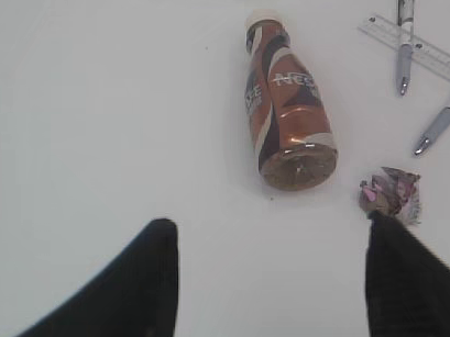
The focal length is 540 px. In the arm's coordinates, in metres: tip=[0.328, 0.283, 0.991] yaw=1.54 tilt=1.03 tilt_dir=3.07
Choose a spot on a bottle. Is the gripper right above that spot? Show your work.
Bottle: pixel (284, 105)
Spot straight below the gripper: below the image
Gap right in the image ≈ 0.025 m
Gap up in the image ≈ 0.188 m
Image right, in the arm's axes = (cos(yaw), sin(yaw)) = (cos(1.54), sin(1.54)) = (0.031, 1.000)
Image up, in the arm's axes = (-sin(yaw), cos(yaw)) = (-1.000, 0.031)
Move = gap right × image right + gap up × image up = 0.025 × (0.031, 1.000) + 0.188 × (-1.000, 0.031) = (-0.187, 0.031) m
New position = tip + move = (0.328, 0.283) + (-0.187, 0.031) = (0.141, 0.314) m
Distance to move = √((-0.187)² + 0.031²) = 0.190 m
Lined up (within 0.02 m)? 0.190 ≥ 0.02, so no
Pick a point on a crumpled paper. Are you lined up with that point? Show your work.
Crumpled paper: pixel (391, 193)
Spot straight below the gripper: below the image
Gap right in the image ≈ 0.104 m
Gap up in the image ≈ 0.141 m
Image right, in the arm's axes = (cos(yaw), sin(yaw)) = (cos(1.54), sin(1.54)) = (0.031, 1.000)
Image up, in the arm's axes = (-sin(yaw), cos(yaw)) = (-1.000, 0.031)
Move = gap right × image right + gap up × image up = 0.104 × (0.031, 1.000) + 0.141 × (-1.000, 0.031) = (-0.138, 0.108) m
New position = tip + move = (0.328, 0.283) + (-0.138, 0.108) = (0.190, 0.391) m
Distance to move = √((-0.138)² + 0.108²) = 0.175 m
Lined up (within 0.02 m)? 0.175 ≥ 0.02, so no
